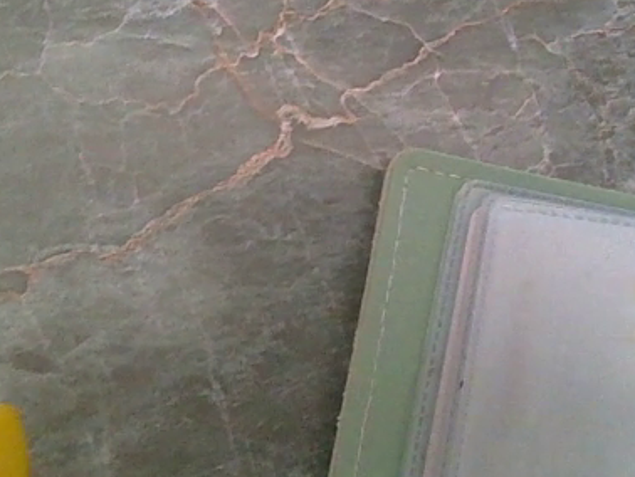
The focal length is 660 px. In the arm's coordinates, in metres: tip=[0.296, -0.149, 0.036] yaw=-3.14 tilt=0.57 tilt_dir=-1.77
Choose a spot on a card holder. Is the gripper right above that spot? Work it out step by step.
Card holder: pixel (373, 358)
Going straight down, the gripper lands at: (331, 382)
Offset right in the picture ≈ 0.008 m
Offset up in the picture ≈ 0.004 m
Picture right, in the arm's axes = (cos(yaw), sin(yaw)) = (cos(-3.14), sin(-3.14)) = (-1.000, -0.002)
Picture up, in the arm's axes = (-sin(yaw), cos(yaw)) = (0.002, -1.000)
Move = offset right × picture right + offset up × picture up = 0.008 × (-1.000, -0.002) + 0.004 × (0.002, -1.000) = (-0.008, -0.004) m
New position = tip + move = (0.296, -0.149) + (-0.008, -0.004) = (0.288, -0.153) m
Distance to move = √((-0.008)² + (-0.004)²) = 0.009 m
Lined up (within 0.02 m)? 0.009 < 0.02, so yes
